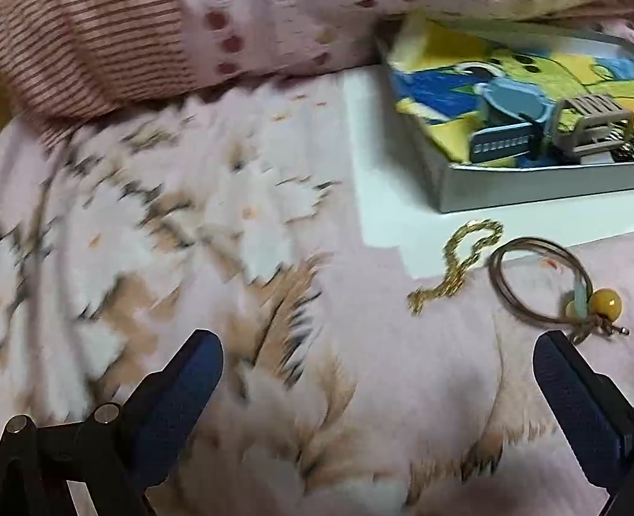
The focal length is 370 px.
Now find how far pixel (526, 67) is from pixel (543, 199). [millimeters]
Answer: 211 millimeters.
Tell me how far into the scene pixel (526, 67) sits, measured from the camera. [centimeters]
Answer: 30.6 centimeters.
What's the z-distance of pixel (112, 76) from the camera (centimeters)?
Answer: 26.6 centimeters.
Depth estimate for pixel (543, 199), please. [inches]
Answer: 7.8 inches.
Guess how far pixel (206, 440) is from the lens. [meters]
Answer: 0.135 meters.
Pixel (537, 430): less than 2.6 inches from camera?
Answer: Nope.
